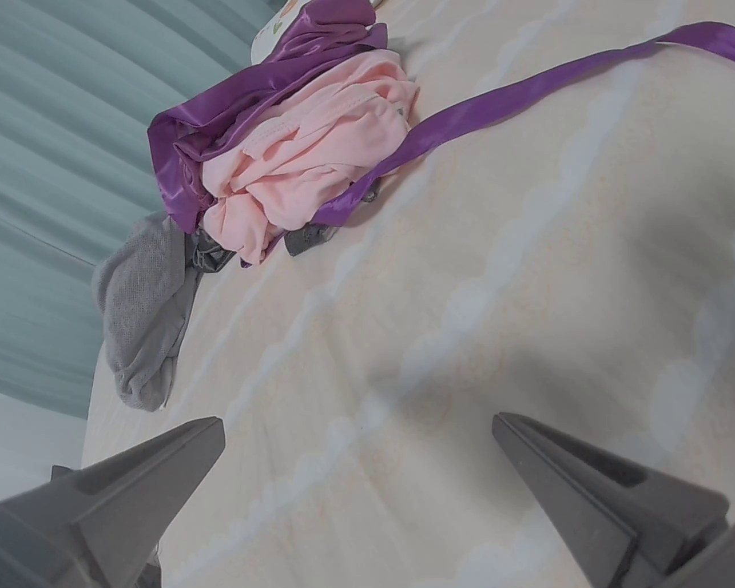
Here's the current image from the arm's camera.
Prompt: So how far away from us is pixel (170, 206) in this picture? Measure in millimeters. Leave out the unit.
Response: 229

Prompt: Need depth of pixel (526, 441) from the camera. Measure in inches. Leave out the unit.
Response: 2.8

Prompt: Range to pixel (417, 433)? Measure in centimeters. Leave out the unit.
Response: 11.2

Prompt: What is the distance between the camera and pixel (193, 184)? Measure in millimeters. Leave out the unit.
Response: 211

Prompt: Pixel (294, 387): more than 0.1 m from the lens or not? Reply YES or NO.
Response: YES

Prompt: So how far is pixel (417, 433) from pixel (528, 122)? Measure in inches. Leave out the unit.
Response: 6.0

